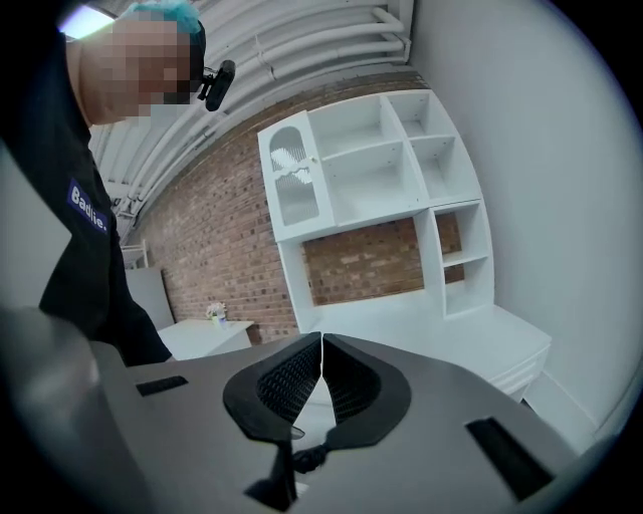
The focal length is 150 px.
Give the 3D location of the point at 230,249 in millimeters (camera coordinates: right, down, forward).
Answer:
(-790, -59, 1176)

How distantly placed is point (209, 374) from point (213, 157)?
73.39 inches

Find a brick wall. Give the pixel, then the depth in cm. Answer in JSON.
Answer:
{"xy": [241, 241], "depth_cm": 114.2}

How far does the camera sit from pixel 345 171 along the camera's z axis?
0.770 metres

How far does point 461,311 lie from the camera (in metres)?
0.541

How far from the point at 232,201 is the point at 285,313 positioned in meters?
1.027

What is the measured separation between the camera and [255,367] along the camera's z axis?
6.2 centimetres

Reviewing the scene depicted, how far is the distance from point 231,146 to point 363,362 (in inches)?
68.76

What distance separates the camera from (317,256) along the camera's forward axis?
99.2 centimetres

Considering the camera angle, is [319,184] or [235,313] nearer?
[319,184]

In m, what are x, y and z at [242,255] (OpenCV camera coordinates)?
(-0.657, -0.007, 1.151)

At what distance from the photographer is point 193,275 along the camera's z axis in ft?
4.371

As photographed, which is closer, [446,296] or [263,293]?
[446,296]

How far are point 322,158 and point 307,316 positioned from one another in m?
0.836

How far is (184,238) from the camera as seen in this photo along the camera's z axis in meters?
1.333

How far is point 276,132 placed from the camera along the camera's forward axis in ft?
2.153

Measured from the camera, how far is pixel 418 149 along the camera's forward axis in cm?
60.0

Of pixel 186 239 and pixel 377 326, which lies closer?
pixel 377 326
